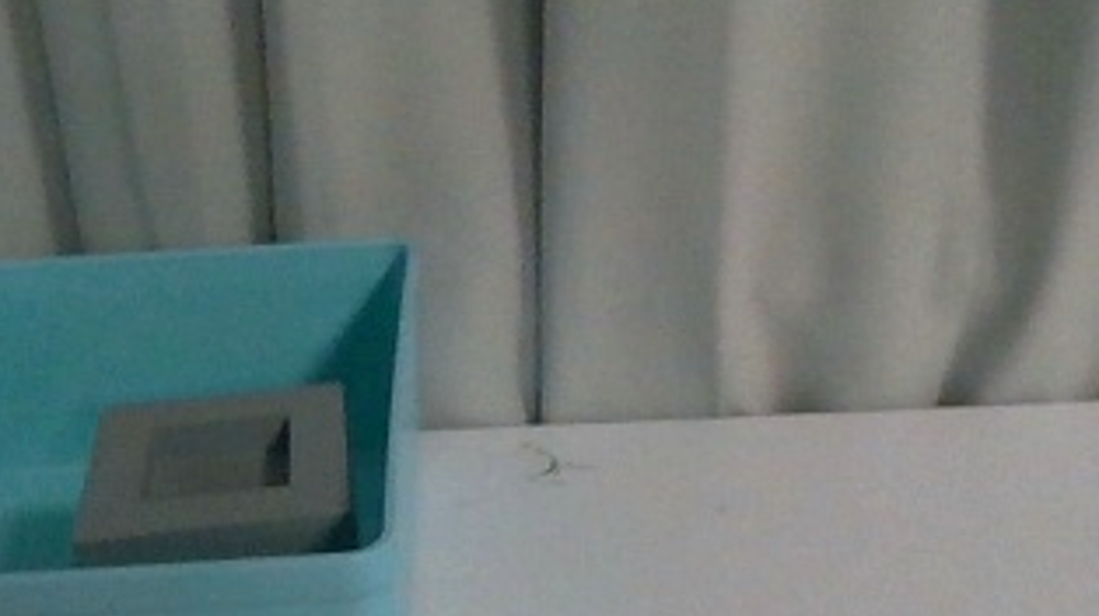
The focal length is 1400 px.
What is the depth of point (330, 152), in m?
0.577
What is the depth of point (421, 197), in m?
0.596
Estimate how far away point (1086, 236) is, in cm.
61.5
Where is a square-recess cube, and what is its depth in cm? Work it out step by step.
Location: (190, 477)
Opposite edges: (85, 483), (343, 468)
Apparent span = √((343 - 85)² + (483 - 468)²) = 258 px
True span ≈ 8.8 cm
Distance from the camera = focal length · true span / apparent span = 1400 · 8.8 / 258 = 47.8 cm
